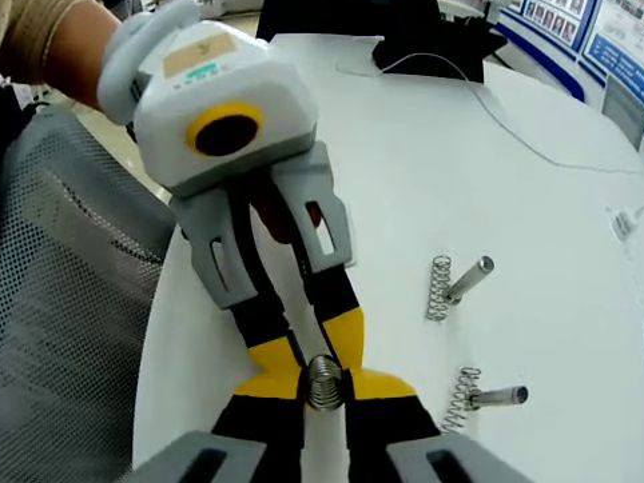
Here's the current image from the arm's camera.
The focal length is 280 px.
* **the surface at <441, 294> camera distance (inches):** 8
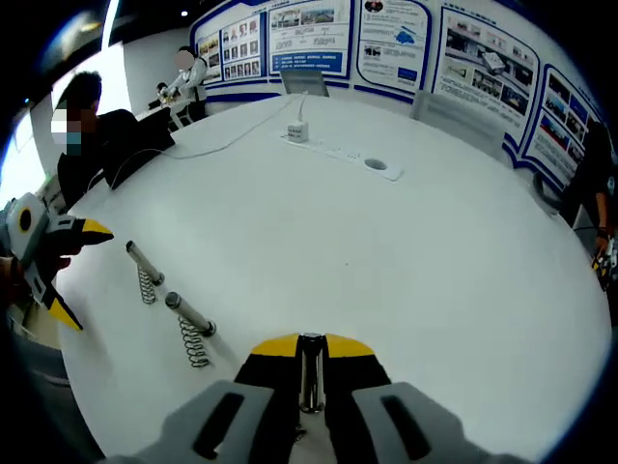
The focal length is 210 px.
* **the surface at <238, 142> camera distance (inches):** 16
